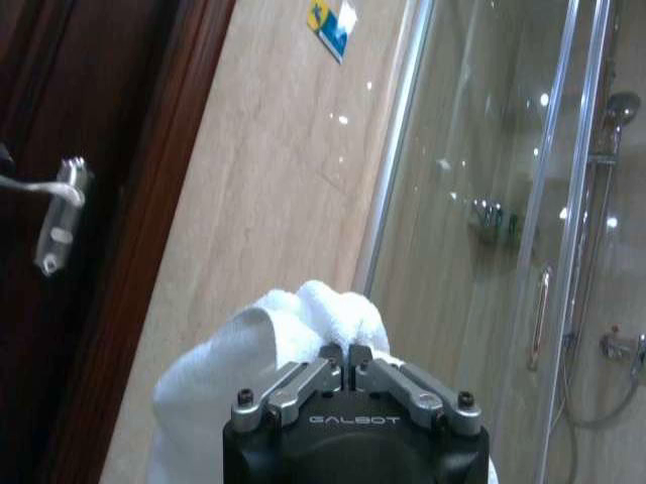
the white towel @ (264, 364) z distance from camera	18.3 centimeters
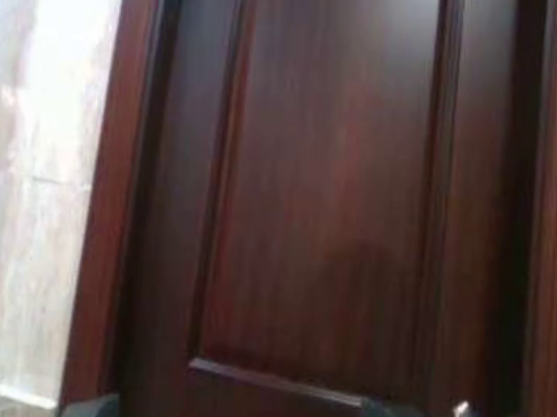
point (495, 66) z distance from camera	104.8 centimeters
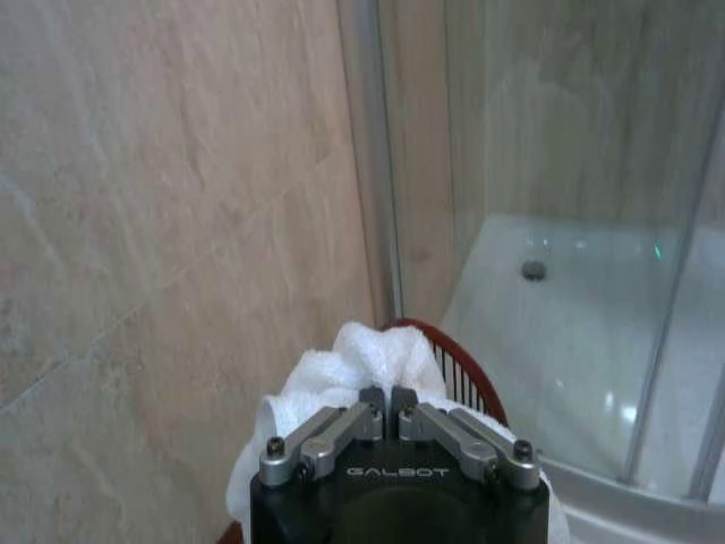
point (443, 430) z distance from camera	14.1 centimeters
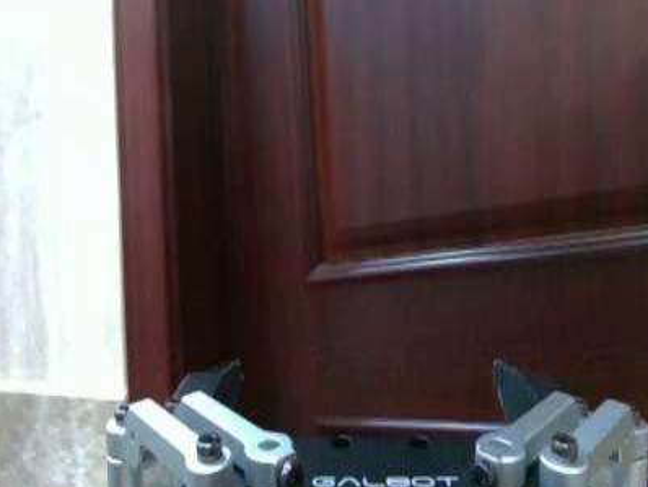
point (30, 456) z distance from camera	70.0 centimeters
